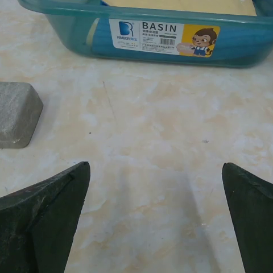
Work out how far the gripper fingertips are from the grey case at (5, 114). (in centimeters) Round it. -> About 17 cm straight-line.
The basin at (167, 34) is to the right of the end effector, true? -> yes
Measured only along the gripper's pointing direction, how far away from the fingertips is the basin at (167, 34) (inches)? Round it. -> 7 in ahead.
